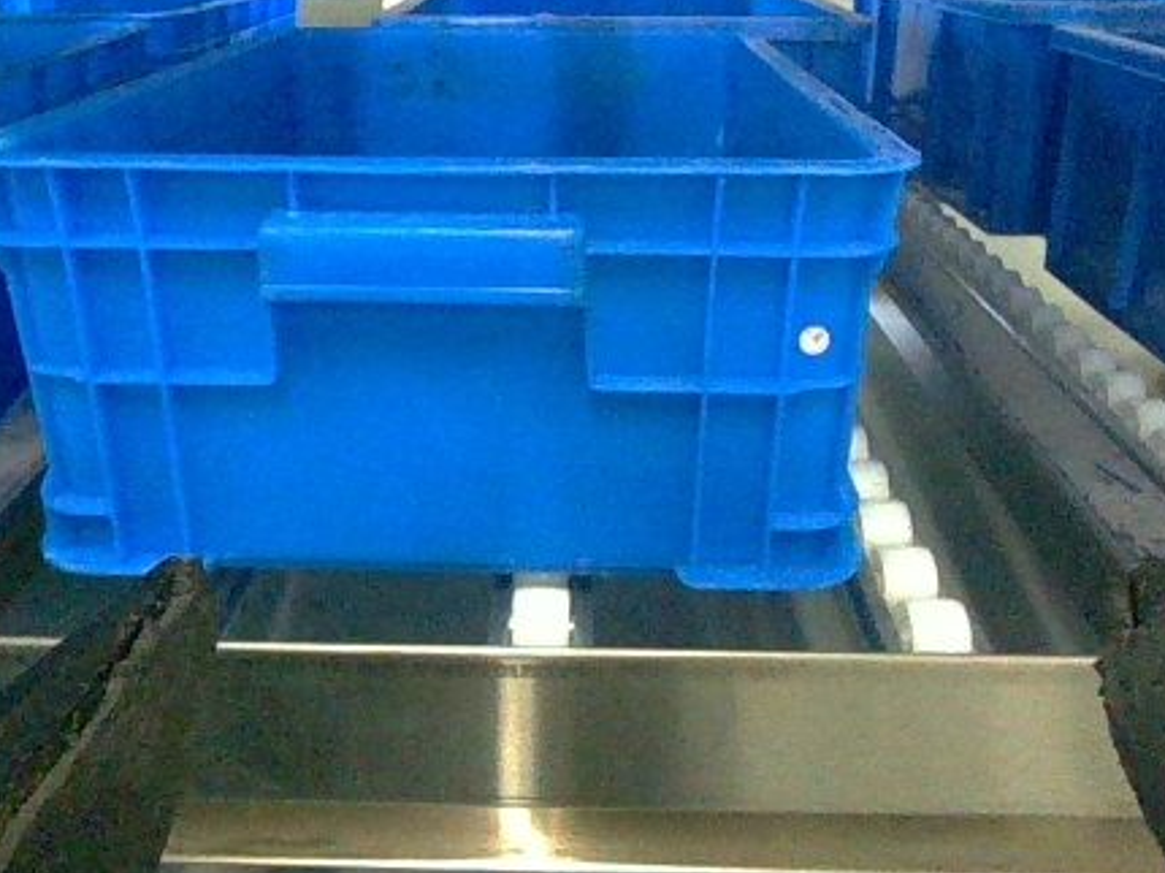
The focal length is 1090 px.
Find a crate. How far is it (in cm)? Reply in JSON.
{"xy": [413, 296], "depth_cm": 34.7}
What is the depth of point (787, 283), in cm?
35.3
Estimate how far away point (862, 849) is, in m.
0.38
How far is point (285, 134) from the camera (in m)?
0.71
